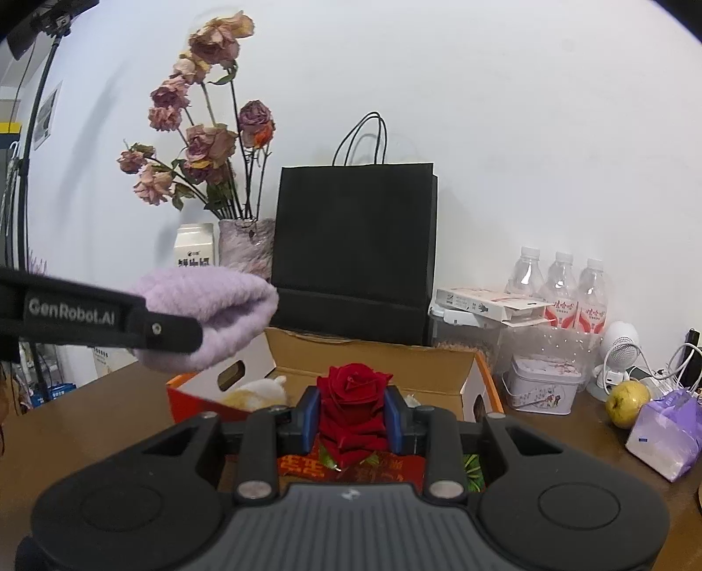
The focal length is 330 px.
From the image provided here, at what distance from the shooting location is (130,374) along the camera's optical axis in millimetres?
440

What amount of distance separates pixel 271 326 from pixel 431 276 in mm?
269

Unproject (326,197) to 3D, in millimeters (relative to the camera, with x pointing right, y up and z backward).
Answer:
(-39, 177, -463)

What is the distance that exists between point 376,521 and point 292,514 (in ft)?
0.048

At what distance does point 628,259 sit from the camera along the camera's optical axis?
1.339 feet

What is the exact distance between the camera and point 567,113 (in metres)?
0.388

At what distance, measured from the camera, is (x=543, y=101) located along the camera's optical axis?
0.397 meters

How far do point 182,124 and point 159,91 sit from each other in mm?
359

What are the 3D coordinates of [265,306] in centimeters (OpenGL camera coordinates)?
(-5.7, 0.7, -21.0)

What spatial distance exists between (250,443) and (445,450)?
0.048 metres

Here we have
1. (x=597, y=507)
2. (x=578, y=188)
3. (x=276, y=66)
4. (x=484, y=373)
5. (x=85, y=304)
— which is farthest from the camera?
(x=276, y=66)

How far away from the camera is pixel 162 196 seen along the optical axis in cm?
46.0

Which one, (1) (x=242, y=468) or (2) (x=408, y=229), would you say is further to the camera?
(2) (x=408, y=229)

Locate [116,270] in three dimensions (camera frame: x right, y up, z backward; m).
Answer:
(-0.750, 0.149, -0.835)

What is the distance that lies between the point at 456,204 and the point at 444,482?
518 mm

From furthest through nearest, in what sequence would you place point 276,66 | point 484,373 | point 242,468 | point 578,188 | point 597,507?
point 276,66
point 578,188
point 484,373
point 242,468
point 597,507

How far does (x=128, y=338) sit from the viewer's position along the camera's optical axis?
0.351 ft

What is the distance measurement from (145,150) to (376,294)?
533mm

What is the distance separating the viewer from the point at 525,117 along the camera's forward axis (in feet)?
1.375

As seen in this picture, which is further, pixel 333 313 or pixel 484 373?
pixel 333 313

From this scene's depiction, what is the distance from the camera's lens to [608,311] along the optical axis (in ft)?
1.446

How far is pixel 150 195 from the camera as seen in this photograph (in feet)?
1.406

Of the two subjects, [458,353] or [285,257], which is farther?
[285,257]
